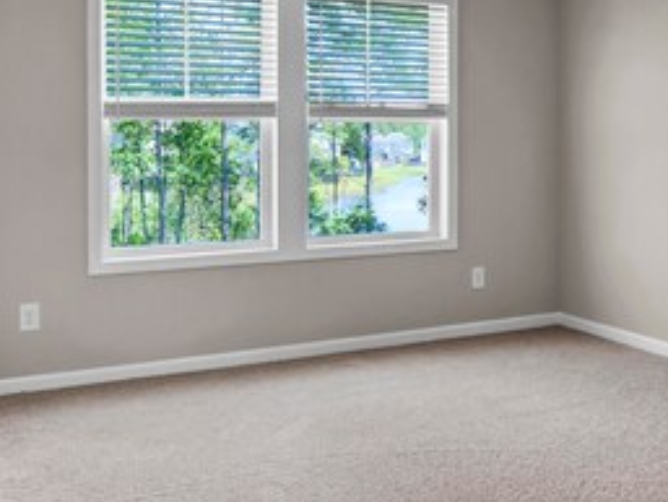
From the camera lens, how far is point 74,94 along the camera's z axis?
5001mm

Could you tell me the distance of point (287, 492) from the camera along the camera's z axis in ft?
11.5

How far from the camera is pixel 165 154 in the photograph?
208 inches

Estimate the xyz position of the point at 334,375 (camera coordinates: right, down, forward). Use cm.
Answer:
(2, 63, 510)

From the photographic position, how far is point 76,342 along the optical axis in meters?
5.14

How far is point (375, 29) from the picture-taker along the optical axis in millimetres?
5613

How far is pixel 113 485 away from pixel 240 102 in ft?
7.54

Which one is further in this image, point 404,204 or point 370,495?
point 404,204

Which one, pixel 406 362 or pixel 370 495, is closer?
pixel 370 495

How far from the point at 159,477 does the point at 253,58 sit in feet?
8.05

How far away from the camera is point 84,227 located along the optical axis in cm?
509

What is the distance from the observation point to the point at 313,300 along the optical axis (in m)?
5.58

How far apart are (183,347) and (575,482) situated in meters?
2.53

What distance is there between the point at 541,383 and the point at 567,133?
1.91 metres

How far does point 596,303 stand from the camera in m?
5.80

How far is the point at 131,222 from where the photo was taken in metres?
5.28

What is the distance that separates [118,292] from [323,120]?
1418mm

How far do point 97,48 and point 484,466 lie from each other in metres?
2.85

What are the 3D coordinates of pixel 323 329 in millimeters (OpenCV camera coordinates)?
(-38, 431, 5618)

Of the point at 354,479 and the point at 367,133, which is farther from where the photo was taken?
the point at 367,133

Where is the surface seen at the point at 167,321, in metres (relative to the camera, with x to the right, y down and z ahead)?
(-0.82, 0.35, 5.29)
